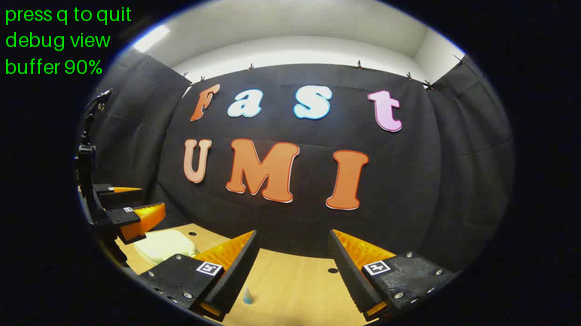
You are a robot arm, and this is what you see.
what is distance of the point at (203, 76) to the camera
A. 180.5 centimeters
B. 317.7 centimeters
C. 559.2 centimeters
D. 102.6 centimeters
D
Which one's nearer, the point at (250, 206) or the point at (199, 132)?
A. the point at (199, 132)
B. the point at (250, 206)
B
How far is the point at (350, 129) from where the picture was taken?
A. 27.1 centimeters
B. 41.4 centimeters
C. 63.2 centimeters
C
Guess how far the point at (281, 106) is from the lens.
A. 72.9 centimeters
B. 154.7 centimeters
A
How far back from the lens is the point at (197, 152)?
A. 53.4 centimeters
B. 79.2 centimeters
B
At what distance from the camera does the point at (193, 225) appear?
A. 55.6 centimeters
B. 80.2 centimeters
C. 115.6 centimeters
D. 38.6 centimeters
B
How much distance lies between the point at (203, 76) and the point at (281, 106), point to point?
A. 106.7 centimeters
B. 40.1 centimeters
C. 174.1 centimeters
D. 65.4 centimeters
A
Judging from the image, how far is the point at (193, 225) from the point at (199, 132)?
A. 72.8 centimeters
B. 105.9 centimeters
A
